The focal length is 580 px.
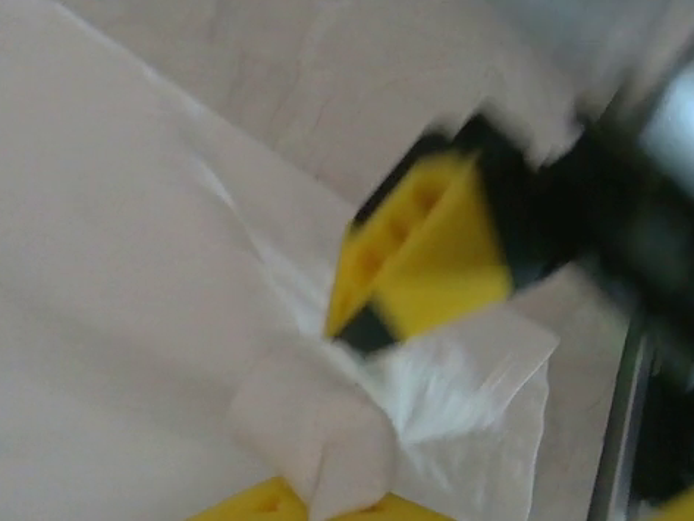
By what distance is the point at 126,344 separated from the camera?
0.269 metres

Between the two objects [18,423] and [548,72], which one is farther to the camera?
[548,72]

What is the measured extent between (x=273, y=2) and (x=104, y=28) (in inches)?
4.80

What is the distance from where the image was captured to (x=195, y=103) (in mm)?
350

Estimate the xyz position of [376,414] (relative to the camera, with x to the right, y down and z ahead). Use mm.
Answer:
(4, 22, 83)

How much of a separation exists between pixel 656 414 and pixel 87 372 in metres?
0.324

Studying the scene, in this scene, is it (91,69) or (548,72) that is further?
(548,72)

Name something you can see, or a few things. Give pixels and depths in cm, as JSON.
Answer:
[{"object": "white t-shirt", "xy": [71, 305], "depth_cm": 26.8}]

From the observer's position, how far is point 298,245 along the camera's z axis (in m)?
0.327

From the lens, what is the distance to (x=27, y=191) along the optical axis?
11.31 inches

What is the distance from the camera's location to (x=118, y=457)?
244mm

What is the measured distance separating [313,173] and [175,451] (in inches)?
7.15

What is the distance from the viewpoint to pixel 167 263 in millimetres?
295

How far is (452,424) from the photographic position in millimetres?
308

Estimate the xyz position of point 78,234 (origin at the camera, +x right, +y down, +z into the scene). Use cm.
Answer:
(-13.7, -1.4, 28.6)

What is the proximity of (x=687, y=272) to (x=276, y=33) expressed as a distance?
1.119 feet

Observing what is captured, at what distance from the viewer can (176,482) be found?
247 millimetres

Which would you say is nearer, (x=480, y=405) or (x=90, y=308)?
(x=90, y=308)
